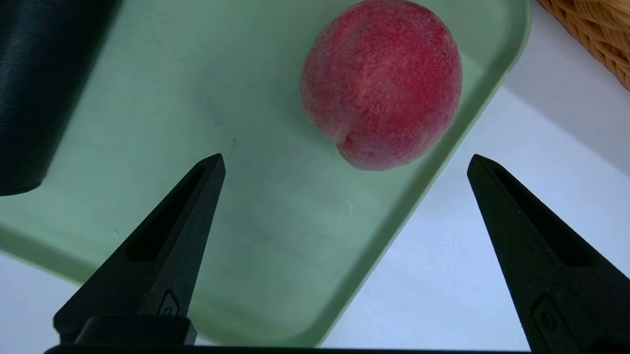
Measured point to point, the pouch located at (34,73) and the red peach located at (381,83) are fifteen centimetres apart.
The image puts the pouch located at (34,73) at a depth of fourteen centimetres.
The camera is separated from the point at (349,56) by twelve centimetres.
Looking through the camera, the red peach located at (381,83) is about eleven centimetres away.
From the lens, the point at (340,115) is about twelve centimetres away.
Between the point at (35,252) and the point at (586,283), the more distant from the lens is the point at (35,252).
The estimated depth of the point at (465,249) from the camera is twenty-one centimetres.
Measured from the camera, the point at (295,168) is nineteen centimetres away.
